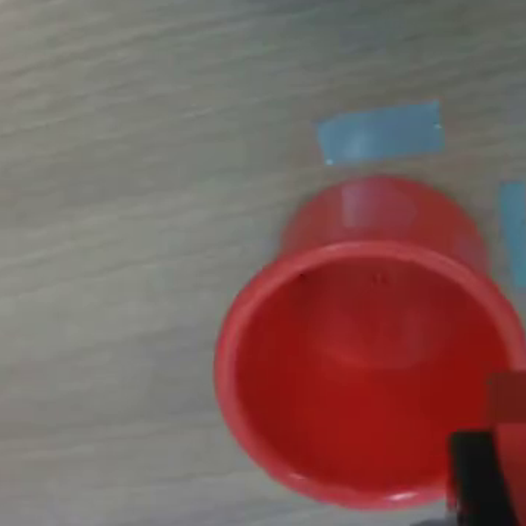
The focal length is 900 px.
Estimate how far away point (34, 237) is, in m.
0.340
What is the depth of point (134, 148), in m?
0.325
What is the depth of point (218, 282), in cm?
34.4
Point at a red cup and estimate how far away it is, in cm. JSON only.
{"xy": [361, 348], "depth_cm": 34.0}
